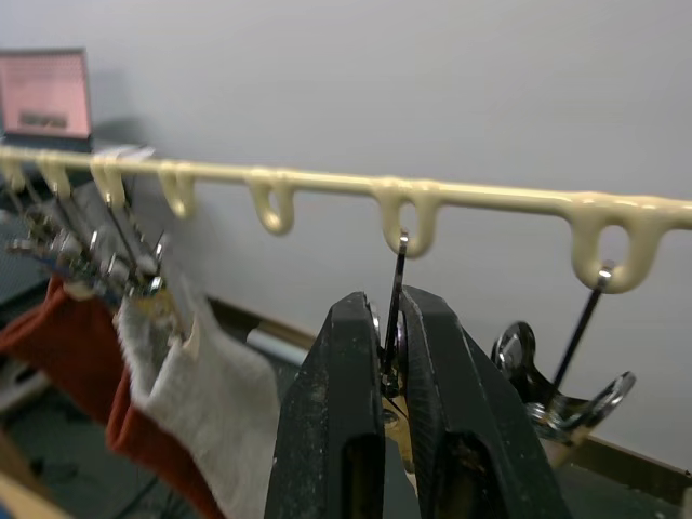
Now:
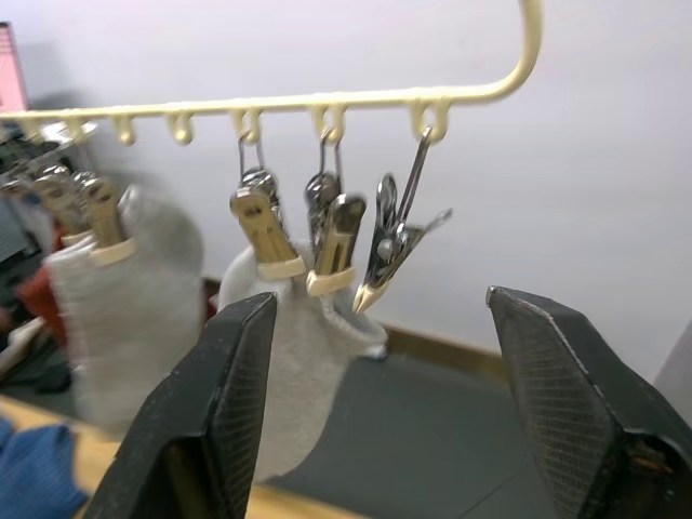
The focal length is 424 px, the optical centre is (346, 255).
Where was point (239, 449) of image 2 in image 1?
on the gripper
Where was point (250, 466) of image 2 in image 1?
on the gripper
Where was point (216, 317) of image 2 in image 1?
on the gripper
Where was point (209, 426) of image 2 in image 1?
on the gripper
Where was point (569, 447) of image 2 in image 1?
on the gripper
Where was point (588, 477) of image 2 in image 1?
on the gripper
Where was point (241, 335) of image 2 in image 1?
on the gripper
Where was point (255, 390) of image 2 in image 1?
on the gripper
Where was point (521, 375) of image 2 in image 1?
on the gripper
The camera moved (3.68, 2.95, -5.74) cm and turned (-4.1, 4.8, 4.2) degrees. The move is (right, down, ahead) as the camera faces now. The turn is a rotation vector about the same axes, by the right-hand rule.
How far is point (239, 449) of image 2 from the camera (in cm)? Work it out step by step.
Same point in image 1: it moves with the camera, so can't triangulate
Estimated depth ≈ 7.0 cm
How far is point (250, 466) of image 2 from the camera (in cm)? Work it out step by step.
Same point in image 1: it moves with the camera, so can't triangulate
Estimated depth ≈ 7.5 cm
